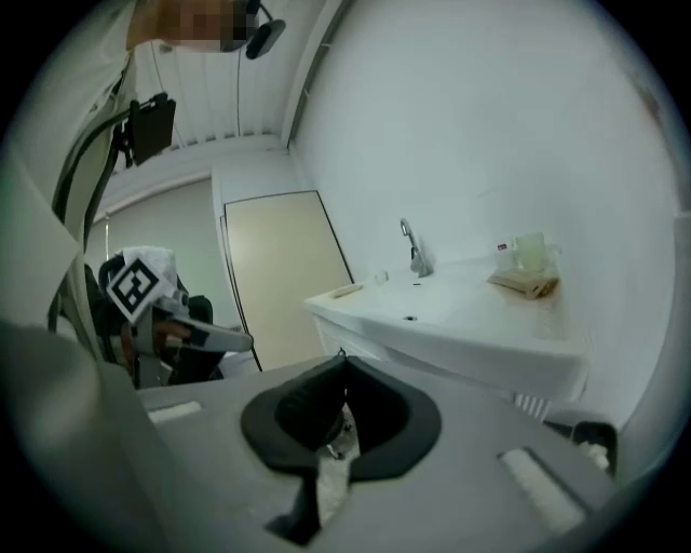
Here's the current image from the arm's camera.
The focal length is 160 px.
**Which of these two is further from the camera: point column 301, row 126, point column 475, row 242?**
point column 301, row 126

**Under 60 cm from the camera, point column 407, row 356?**
yes

**need distance point column 239, row 196 to point column 301, row 126
Measure in cm.**
104.9 cm

**Tell me how far into the scene point column 229, row 254 sits, measured from the camera. Measure in cm.**
108.6 cm

**Tell me if point column 369, row 187 is nearer to the camera than 200 cm.**
yes

**the depth at point column 239, row 196 (cm)?**
149.9 cm

**From this vantage point, how far off is point column 290, row 325 (cm)?**
111.6 cm

**Calculate the distance from point column 475, row 242 to point column 290, row 325. Measure in cm.**
117.2 cm

